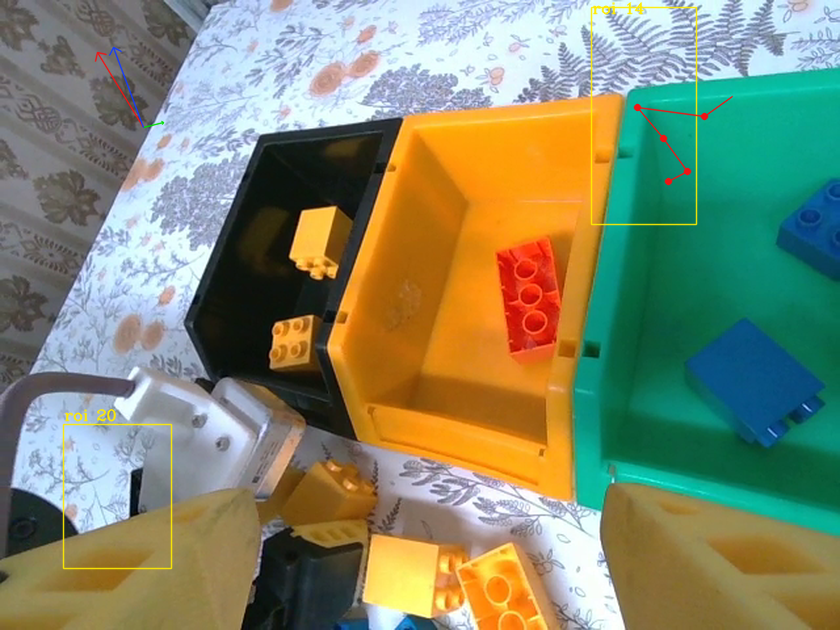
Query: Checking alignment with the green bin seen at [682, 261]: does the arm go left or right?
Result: Right
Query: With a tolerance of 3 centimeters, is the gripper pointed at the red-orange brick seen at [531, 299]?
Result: Nope
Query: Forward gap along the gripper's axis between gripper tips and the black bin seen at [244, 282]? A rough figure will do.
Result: 25 centimeters
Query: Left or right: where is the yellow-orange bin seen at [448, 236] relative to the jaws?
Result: Right
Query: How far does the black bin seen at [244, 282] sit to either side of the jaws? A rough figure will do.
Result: 12 centimeters left
